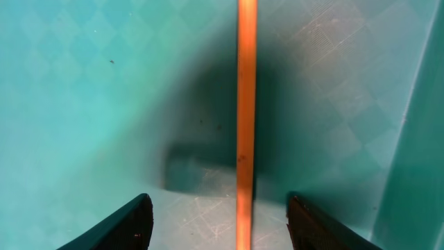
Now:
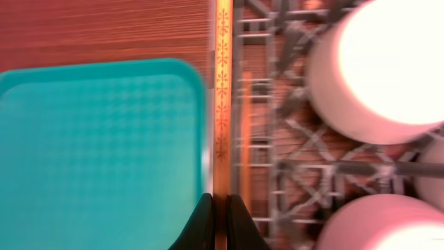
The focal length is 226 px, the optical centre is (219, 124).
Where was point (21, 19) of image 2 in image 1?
out of view
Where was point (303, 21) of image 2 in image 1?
out of view
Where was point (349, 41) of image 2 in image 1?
out of view
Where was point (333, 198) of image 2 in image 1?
out of view
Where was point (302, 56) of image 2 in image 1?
out of view
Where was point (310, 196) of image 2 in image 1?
out of view
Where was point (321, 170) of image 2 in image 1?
out of view
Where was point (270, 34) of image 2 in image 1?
out of view
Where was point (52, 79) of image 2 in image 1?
out of view
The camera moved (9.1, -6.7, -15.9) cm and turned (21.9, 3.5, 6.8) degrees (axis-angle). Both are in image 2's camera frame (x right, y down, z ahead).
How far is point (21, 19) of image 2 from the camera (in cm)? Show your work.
Match in image 1: out of view, so can't triangulate
Depth: about 32.2 cm
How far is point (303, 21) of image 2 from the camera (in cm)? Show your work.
Match in image 1: out of view, so can't triangulate
Depth: about 25.7 cm
